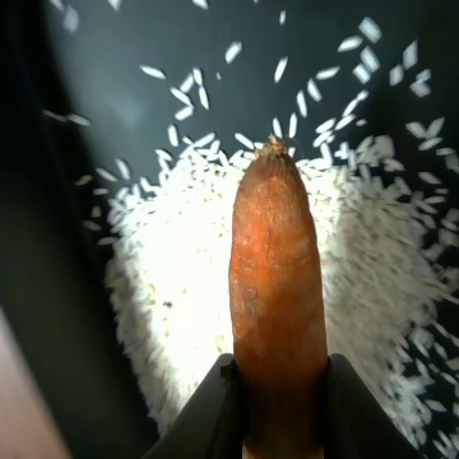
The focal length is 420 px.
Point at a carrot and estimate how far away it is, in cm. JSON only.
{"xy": [277, 301], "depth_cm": 7.7}
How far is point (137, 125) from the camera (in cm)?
13.1
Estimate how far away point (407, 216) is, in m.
0.142
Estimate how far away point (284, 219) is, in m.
0.074
